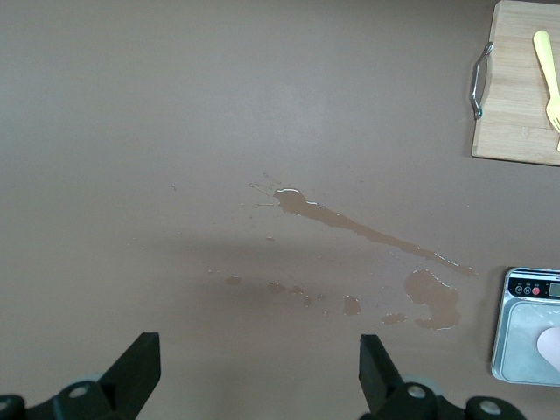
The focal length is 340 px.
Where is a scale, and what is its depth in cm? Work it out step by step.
Location: (526, 358)
Edge pixels: (525, 268), (525, 383)
Span in pixels = 383 - 268 = 115 px
Real span ~ 19.7 cm
Distance = focal length * real span / span in pixels = 340 * 19.7 / 115 = 58.2 cm
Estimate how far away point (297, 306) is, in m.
0.589
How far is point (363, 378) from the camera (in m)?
0.142
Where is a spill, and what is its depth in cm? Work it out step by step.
Location: (424, 289)
Edge pixels: (429, 271), (435, 329)
Span in pixels = sqrt((435 - 429)**2 + (329 - 271)**2) = 58 px
Real span ~ 10.6 cm
Distance = focal length * real span / span in pixels = 340 * 10.6 / 58 = 62.1 cm
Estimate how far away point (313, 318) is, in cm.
59.1
